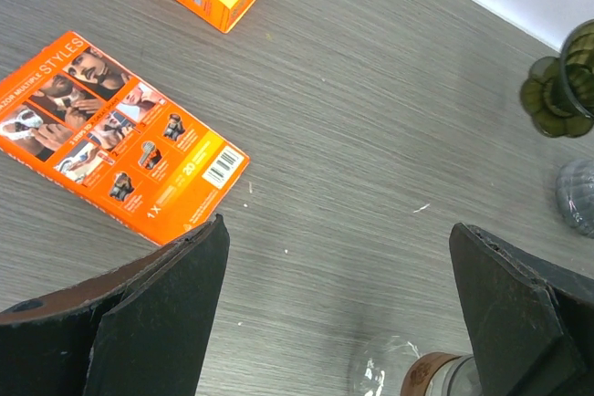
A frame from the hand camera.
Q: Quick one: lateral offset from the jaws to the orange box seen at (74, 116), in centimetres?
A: left 20.7cm
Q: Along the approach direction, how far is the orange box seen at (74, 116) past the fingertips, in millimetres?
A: 150mm
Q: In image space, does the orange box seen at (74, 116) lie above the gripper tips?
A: yes
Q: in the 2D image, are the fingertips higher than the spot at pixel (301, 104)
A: no
